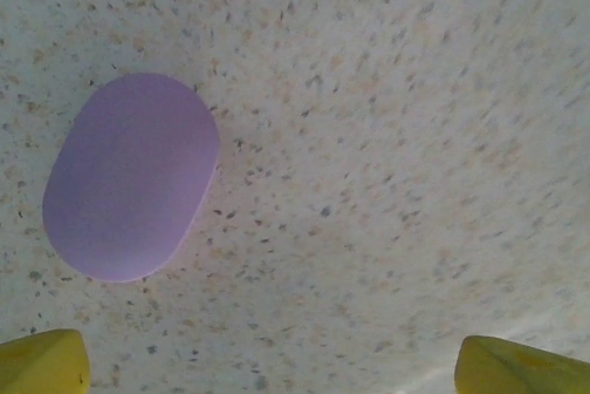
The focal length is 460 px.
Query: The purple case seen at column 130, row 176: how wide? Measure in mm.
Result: 39 mm.
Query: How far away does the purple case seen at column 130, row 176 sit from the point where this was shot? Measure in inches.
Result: 4.8 in.
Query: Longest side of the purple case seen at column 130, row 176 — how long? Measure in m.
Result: 0.059 m.
